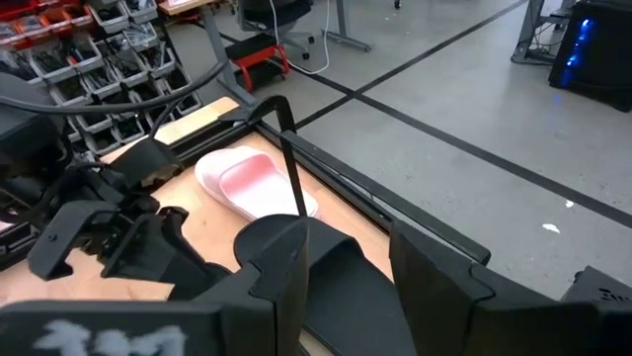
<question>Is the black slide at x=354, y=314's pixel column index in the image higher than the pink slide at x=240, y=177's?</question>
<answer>yes</answer>
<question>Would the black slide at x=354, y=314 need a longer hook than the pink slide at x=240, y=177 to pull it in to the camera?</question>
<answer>no</answer>
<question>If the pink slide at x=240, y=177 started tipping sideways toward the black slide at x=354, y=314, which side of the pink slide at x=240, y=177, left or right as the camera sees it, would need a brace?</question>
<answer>right</answer>
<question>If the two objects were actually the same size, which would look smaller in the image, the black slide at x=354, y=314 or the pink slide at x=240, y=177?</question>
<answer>the pink slide</answer>
